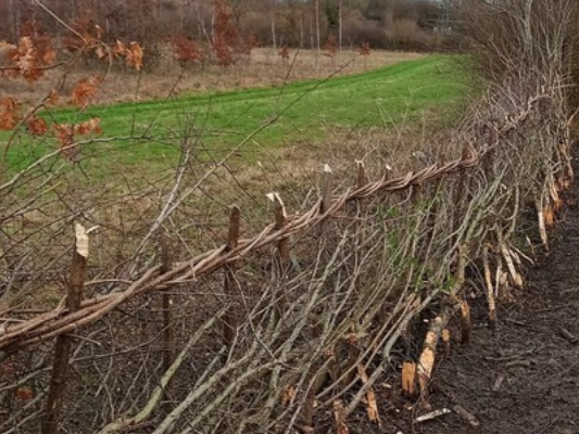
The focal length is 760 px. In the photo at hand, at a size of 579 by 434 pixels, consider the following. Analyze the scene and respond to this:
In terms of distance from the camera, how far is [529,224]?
8275 millimetres

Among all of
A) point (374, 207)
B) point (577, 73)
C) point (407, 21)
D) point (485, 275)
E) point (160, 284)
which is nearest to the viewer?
point (160, 284)

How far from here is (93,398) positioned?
2724 mm

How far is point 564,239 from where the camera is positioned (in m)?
8.17

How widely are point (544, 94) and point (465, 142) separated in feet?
14.3

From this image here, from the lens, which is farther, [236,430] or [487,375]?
[487,375]

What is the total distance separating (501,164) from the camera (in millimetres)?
7154

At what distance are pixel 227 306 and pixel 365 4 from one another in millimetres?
54211

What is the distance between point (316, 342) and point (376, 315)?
1.04 m

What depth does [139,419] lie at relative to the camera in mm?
2584

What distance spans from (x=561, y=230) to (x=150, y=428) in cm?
667

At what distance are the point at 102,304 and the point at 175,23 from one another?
90.5 feet

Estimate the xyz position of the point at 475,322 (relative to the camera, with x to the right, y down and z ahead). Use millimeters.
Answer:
(1382, 788, 5657)

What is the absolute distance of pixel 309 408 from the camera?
11.9 ft

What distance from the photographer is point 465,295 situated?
5.81m

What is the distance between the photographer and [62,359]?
2097 mm

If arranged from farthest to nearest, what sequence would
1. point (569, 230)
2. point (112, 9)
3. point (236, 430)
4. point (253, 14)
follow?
point (253, 14), point (112, 9), point (569, 230), point (236, 430)

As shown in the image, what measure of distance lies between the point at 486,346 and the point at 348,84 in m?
23.2

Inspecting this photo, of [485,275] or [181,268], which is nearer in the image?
[181,268]

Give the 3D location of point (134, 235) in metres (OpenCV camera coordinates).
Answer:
(-0.72, 0.09, 3.51)

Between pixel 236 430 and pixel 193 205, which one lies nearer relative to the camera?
pixel 236 430

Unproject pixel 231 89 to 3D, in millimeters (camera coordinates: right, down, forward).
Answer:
(-1810, -4012, 23889)

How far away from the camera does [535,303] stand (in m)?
6.15
